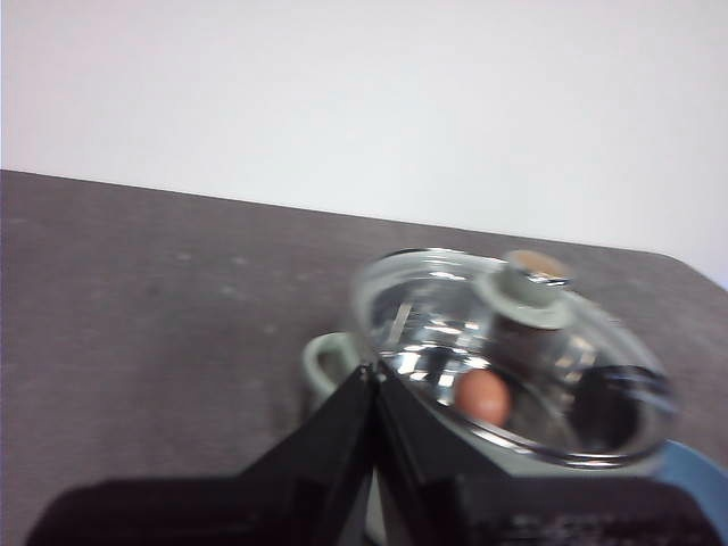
Prompt: The brown egg sits on which side of the fingers, left or right?
Response: The brown egg is positioned to the gripper's right.

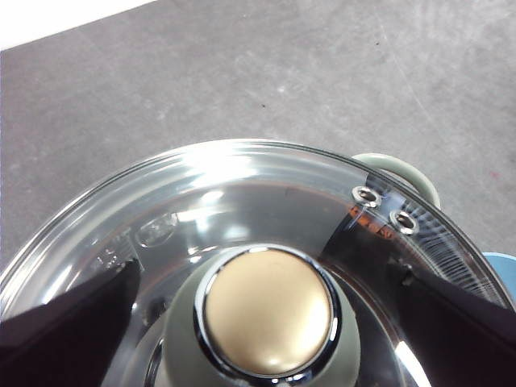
Prompt: The lid at (194, 203) sits on which side of the fingers, left or right?
Response: The lid at (194, 203) is positioned to the gripper's left.

